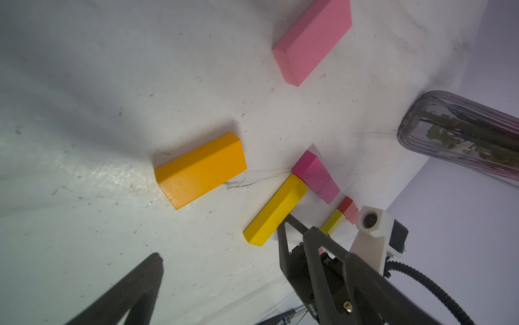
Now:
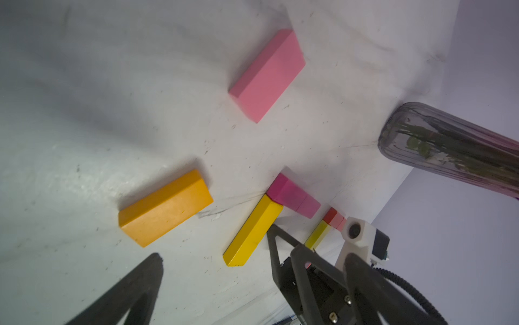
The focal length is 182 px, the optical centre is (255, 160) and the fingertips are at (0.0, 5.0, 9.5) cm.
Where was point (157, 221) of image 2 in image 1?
[190, 184]
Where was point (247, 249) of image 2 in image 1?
[267, 230]
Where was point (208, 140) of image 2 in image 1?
[246, 102]
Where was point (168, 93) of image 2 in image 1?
[215, 40]
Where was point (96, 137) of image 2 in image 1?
[141, 79]
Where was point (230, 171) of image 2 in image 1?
[263, 140]
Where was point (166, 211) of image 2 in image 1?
[200, 174]
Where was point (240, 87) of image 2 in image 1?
[286, 43]
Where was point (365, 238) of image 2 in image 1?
[382, 228]
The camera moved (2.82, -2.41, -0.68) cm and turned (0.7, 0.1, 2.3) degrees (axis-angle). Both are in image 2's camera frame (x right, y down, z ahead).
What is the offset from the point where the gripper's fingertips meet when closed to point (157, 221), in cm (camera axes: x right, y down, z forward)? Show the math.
Same point in image 1: (190, 184)
Lens distortion: small
With the camera's turn undone = (190, 184) rotated by (-0.7, -0.1, -2.3) degrees = (191, 189)
Disparity in x = 191 - 157 = 34 px
Pixels from centre = 191 - 255 = -64 px
Depth = (focal length * move right - pixels from centre * move ahead) / disparity = (182 * 2.82 - (-64) * (-0.68)) / 34 = (513.24 - 43.52) / 34 = 469.72 / 34 = 13.8 cm
Right of the camera ~ -7.4 cm
Down from the camera ~ 4.3 cm
From the fingertips = (right, down, depth) - fingertips = (-7.4, 4.3, 13.8) - (0.0, 5.0, 9.5) = (-7.4, -0.7, 4.3) cm
Between the fingers? no
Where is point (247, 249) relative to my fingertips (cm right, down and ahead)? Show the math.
Same point in image 1: (267, 230)
Lens distortion: small
With the camera's turn undone = (267, 230) rotated by (-0.7, -0.1, -2.3) degrees = (270, 232)
Disparity in x = 270 - 247 = 23 px
Pixels from centre = 270 - 255 = 15 px
Depth = (focal length * move right - pixels from centre * move ahead) / disparity = (182 * 2.82 - 15 * (-0.68)) / 23 = (513.24 - (-10.2)) / 23 = 523.44 / 23 = 22.8 cm
Right of the camera ~ -1.0 cm
Down from the camera ~ 10.4 cm
From the fingertips = (right, down, depth) - fingertips = (-1.0, 10.4, 22.8) - (0.0, 5.0, 9.5) = (-1.0, 5.4, 13.3) cm
Between the fingers? no
